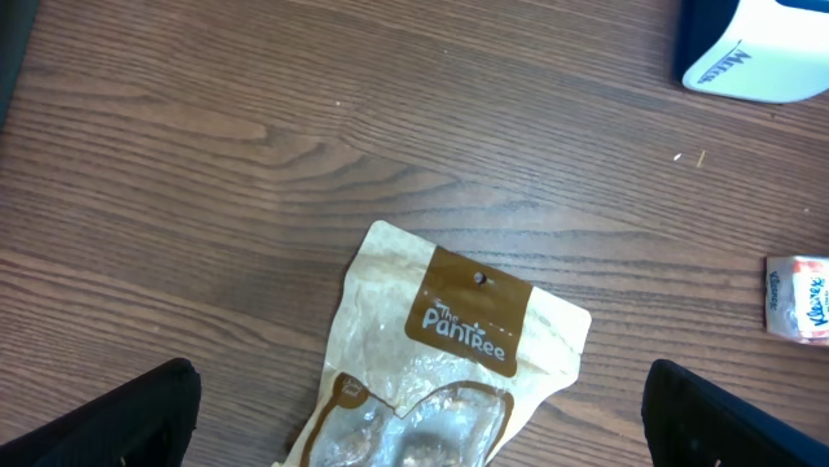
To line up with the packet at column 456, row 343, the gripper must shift right.
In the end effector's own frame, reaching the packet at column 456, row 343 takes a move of 26 mm right, 107 mm down and 140 mm forward.
